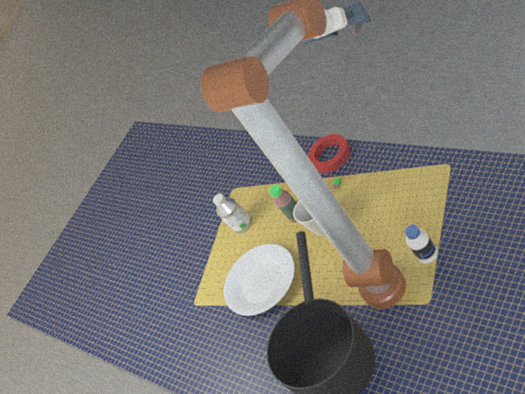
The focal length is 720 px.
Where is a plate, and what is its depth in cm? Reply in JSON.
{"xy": [258, 279], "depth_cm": 179.0}
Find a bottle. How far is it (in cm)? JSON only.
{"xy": [232, 213], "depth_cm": 186.6}
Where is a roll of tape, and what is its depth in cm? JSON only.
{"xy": [336, 159], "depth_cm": 186.7}
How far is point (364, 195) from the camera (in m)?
1.78
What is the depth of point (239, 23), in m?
3.87
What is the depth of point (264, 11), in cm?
381.2
